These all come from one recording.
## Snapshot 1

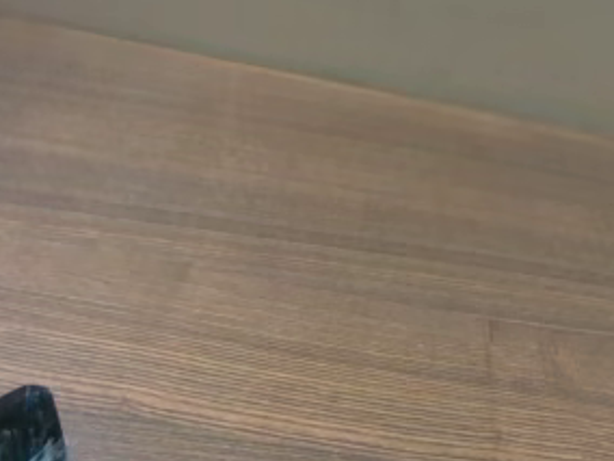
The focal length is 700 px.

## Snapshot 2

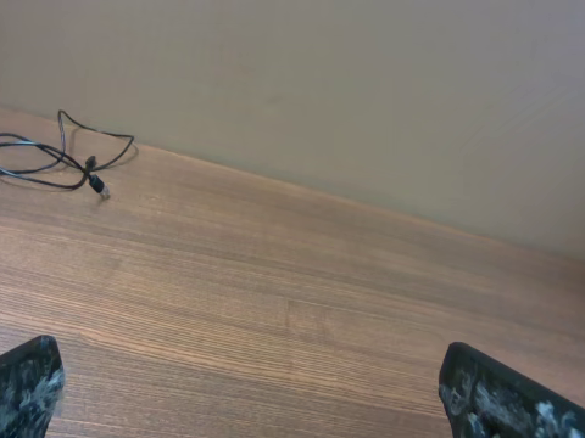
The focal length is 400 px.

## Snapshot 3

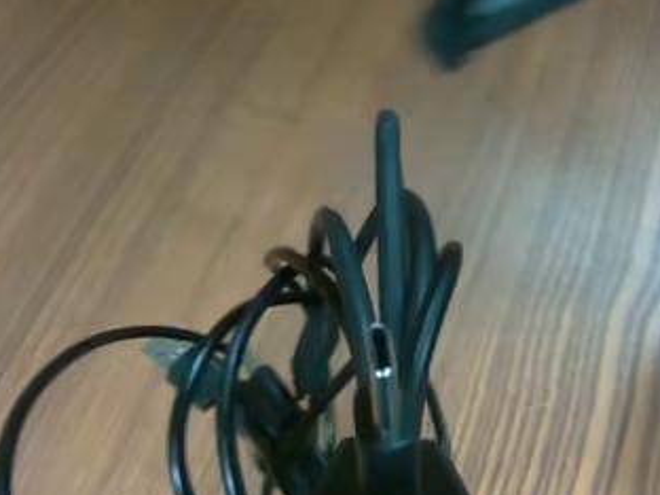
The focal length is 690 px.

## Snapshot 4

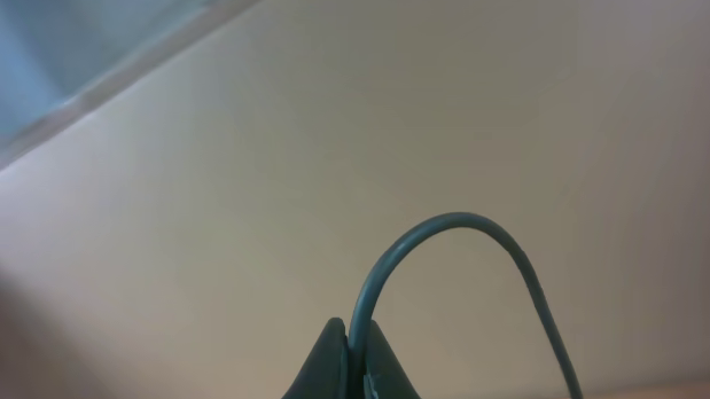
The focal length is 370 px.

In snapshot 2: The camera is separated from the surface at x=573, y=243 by 75.5 cm.
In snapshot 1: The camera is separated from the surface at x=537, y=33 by 57.6 cm.
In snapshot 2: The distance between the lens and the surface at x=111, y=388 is 25.0 cm.
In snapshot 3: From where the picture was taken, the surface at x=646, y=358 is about 43.8 cm away.
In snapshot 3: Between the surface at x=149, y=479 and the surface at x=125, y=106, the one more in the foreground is the surface at x=149, y=479.
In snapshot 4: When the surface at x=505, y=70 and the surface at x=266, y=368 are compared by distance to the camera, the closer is the surface at x=505, y=70.
